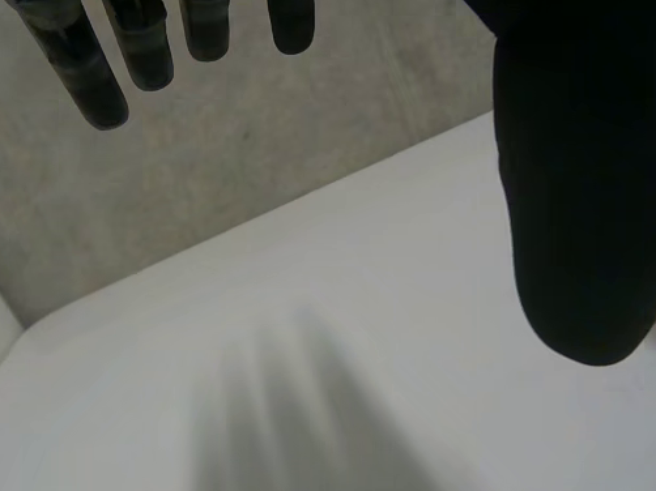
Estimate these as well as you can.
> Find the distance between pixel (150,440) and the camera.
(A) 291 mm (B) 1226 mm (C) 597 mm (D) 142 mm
A
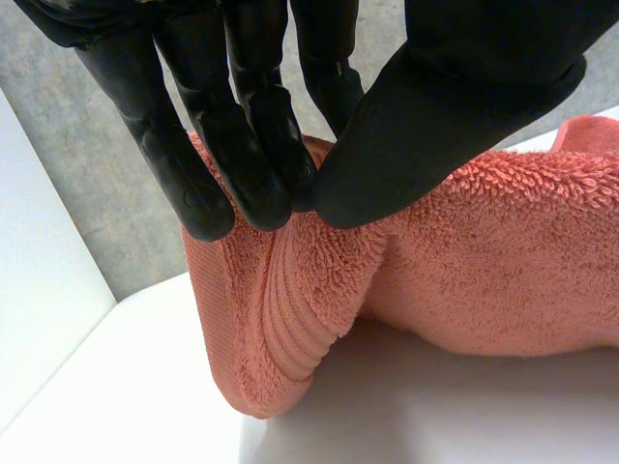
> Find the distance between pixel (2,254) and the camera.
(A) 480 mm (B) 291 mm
A
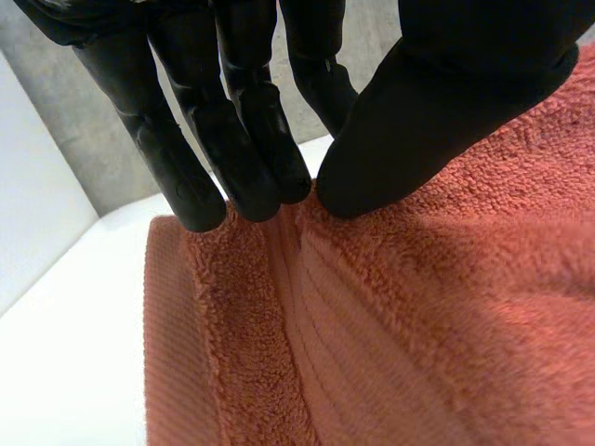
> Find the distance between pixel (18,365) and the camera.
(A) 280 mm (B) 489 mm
A
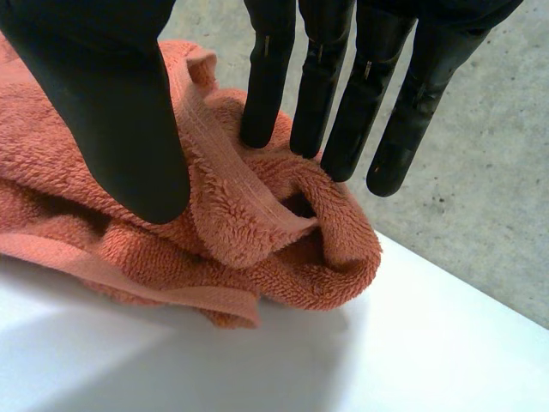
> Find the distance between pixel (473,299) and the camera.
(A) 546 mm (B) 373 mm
B
